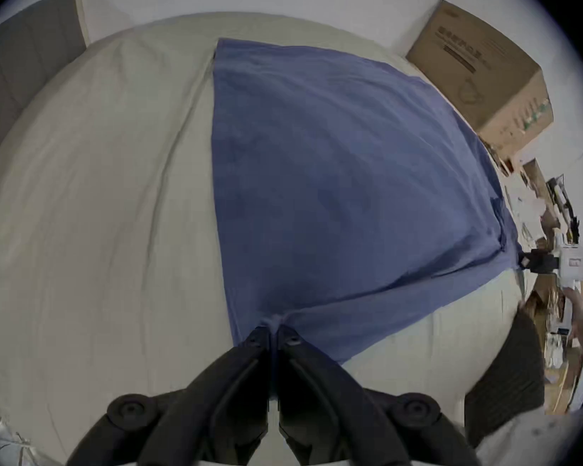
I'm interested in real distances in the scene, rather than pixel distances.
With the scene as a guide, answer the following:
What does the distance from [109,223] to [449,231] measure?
12.99 inches

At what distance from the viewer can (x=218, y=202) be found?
0.147 metres

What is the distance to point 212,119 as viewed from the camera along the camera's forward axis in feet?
0.534

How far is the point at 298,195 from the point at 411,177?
150mm

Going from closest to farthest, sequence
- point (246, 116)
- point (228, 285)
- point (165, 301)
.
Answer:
point (165, 301) < point (228, 285) < point (246, 116)

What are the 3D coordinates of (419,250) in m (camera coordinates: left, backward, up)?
(-0.129, -0.179, -0.015)

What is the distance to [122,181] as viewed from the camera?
11.9cm

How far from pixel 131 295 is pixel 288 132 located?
0.193m

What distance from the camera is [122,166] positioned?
12.2 cm

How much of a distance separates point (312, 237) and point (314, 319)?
63 millimetres

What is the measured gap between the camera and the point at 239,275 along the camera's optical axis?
13.3 cm

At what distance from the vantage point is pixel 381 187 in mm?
193

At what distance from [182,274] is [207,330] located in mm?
39

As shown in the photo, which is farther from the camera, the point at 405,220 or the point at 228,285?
the point at 405,220

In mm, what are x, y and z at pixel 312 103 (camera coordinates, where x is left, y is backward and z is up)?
(-28, -213, 157)

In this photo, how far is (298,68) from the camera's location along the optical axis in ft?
0.771

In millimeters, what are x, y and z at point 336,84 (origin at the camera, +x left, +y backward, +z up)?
(-71, -244, 219)

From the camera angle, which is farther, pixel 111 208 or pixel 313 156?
pixel 313 156

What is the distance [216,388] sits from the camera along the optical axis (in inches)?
2.00

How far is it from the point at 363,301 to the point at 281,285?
0.068 meters

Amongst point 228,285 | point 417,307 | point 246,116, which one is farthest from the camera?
point 246,116

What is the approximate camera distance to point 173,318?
0.102 metres
